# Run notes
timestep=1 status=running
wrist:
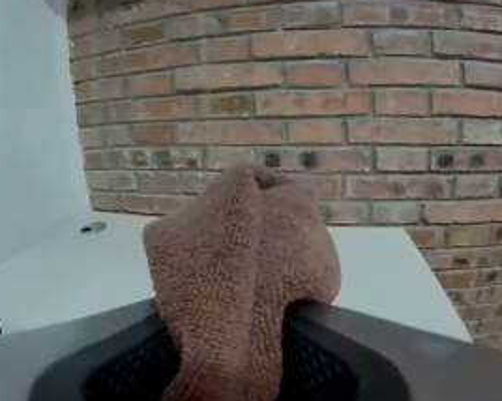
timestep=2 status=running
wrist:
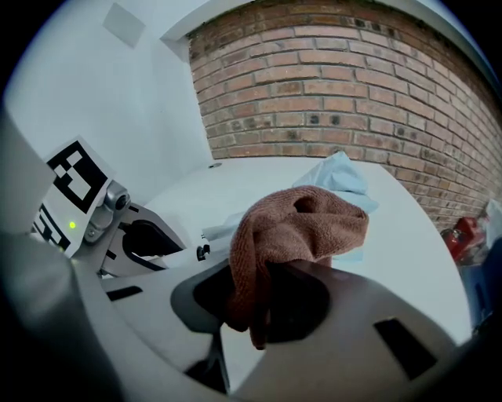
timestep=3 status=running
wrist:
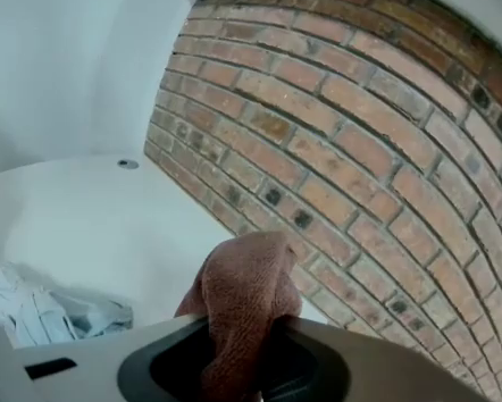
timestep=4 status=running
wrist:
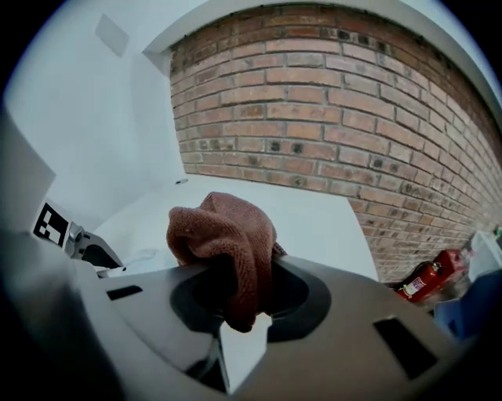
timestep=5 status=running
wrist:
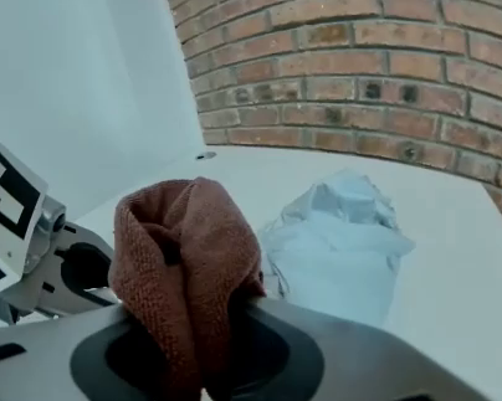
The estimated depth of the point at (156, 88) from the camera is 47.1 cm.
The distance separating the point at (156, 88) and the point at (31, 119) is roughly 35.8 cm.
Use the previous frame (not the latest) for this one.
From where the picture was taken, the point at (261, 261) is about 8.4 cm away.
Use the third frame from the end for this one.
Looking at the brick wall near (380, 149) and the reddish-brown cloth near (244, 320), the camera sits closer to the reddish-brown cloth.
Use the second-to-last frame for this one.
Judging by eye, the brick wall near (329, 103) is 27.0 cm from the camera.
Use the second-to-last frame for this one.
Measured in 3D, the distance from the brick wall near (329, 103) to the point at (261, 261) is 45.1 cm.
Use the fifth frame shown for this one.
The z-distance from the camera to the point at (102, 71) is 33.2 cm.
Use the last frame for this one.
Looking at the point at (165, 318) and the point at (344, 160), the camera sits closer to the point at (165, 318).
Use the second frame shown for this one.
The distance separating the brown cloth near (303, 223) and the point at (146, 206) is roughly 49.3 cm.
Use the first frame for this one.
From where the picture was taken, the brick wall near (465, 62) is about 47.6 cm away.
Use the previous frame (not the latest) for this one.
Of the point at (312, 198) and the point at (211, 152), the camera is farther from the point at (211, 152).
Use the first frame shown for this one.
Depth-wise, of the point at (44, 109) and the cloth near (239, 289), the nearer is the cloth near (239, 289).
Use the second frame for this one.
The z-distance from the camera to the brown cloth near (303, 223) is 10.2 cm.
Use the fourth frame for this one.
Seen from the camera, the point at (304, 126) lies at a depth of 33.6 cm.
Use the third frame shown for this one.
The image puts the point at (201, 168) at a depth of 46.2 cm.
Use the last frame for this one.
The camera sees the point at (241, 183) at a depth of 39.9 cm.
